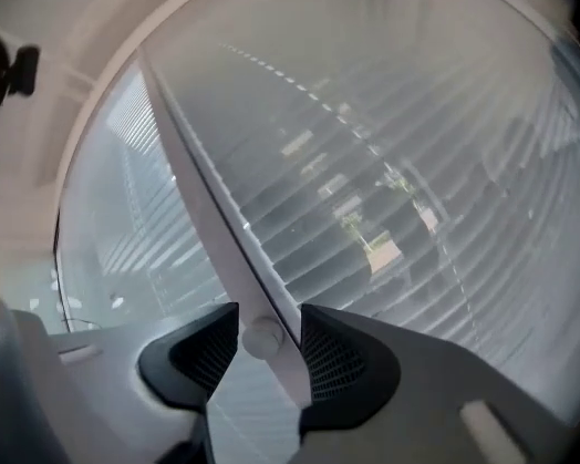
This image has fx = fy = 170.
Query: How far back from the lens is the spot at x=145, y=279? Roughly is fine.
Result: Seen from the camera, the spot at x=145, y=279 lies at a depth of 19 cm.
Query: What's the camera depth reading for the spot at x=322, y=88? Roughly is fine.
Result: The distance from the camera to the spot at x=322, y=88 is 14 cm.
Query: So which is further, the spot at x=293, y=76 or the spot at x=275, y=359?
Result: Between the spot at x=293, y=76 and the spot at x=275, y=359, the more distant from the lens is the spot at x=293, y=76.
Query: So how far away from us is the spot at x=276, y=171 in this picture? Roughly is fine.
Result: The range from the camera to the spot at x=276, y=171 is 15 cm.
